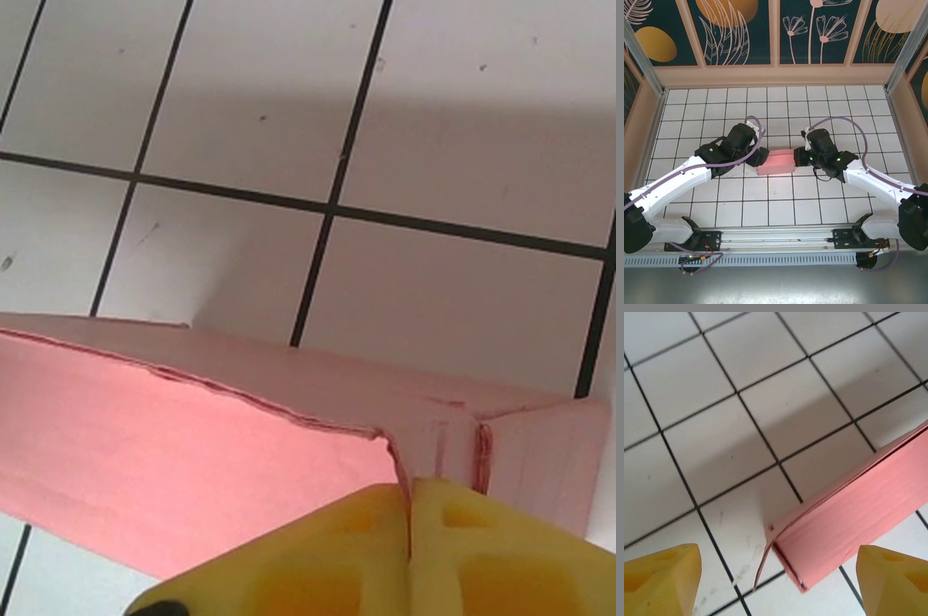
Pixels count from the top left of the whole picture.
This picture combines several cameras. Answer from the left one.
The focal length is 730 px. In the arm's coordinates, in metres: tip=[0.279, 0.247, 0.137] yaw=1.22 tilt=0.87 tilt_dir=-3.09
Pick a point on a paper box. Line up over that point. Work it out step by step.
Paper box: pixel (154, 452)
Where the gripper would land: (573, 507)
Offset right in the image ≈ -0.066 m
Offset up in the image ≈ 0.012 m
Image right, in the arm's axes = (cos(yaw), sin(yaw)) = (cos(1.22), sin(1.22)) = (0.344, 0.939)
Image up, in the arm's axes = (-sin(yaw), cos(yaw)) = (-0.939, 0.344)
Move = offset right × image right + offset up × image up = -0.066 × (0.344, 0.939) + 0.012 × (-0.939, 0.344) = (-0.034, -0.058) m
Goal = tip + move = (0.279, 0.247) + (-0.034, -0.058) = (0.245, 0.189) m
Distance to move = √((-0.034)² + (-0.058)²) = 0.067 m
Lined up to begin with (within 0.02 m)? 0.067 ≥ 0.02, so no
